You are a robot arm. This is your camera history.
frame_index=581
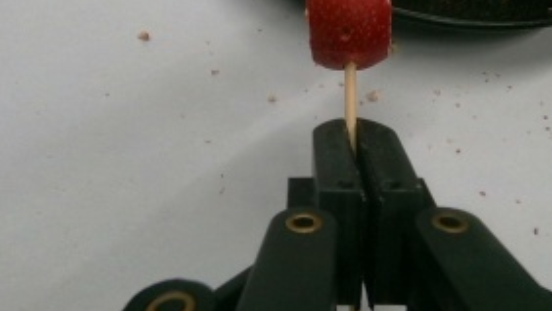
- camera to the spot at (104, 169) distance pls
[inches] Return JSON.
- {"result_in": 5.3}
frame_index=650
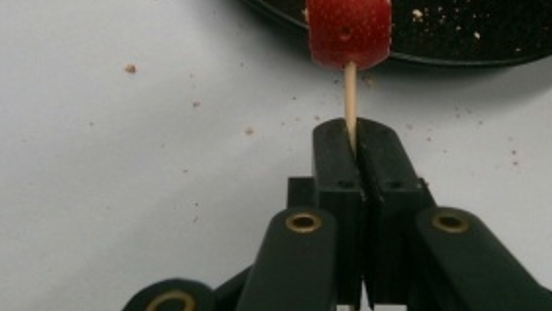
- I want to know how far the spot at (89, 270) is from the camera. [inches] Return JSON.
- {"result_in": 5.0}
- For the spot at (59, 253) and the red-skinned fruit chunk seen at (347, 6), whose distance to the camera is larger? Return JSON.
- {"result": "spot at (59, 253)"}
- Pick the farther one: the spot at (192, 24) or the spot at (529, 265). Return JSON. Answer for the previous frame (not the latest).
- {"result": "spot at (192, 24)"}
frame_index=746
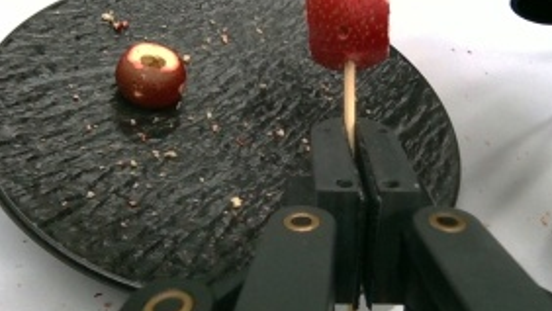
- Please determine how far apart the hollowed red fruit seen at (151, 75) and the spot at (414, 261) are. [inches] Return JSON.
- {"result_in": 5.7}
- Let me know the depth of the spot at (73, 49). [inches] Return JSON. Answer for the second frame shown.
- {"result_in": 7.0}
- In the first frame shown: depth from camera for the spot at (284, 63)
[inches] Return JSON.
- {"result_in": 6.3}
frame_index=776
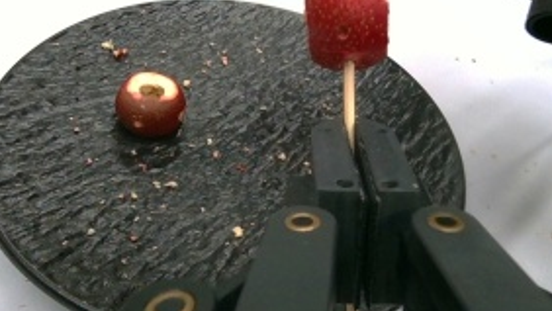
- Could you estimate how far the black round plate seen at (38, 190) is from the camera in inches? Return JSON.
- {"result_in": 6.2}
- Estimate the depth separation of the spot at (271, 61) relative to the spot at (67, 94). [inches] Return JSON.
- {"result_in": 2.1}
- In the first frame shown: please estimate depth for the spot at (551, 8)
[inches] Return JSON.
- {"result_in": 6.1}
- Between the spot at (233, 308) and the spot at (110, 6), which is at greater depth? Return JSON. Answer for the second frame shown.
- {"result": "spot at (110, 6)"}
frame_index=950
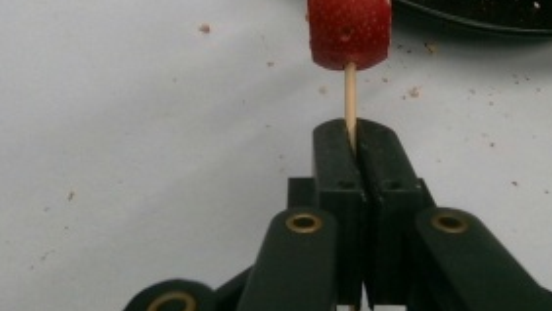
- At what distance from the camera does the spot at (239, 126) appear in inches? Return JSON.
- {"result_in": 6.0}
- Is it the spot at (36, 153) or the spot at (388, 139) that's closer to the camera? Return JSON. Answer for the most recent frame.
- {"result": "spot at (388, 139)"}
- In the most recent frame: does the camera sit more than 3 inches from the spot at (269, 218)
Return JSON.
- {"result": true}
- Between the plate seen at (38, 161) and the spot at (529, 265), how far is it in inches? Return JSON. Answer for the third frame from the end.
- {"result_in": 8.2}
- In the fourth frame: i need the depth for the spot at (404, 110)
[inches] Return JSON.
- {"result_in": 8.9}
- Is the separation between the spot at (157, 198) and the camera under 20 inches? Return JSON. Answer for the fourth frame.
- {"result": true}
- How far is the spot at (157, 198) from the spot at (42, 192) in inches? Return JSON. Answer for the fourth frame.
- {"result_in": 1.6}
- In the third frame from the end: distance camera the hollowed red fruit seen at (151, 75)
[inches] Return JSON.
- {"result_in": 7.2}
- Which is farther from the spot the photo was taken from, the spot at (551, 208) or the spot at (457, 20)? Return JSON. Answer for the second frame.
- {"result": "spot at (457, 20)"}
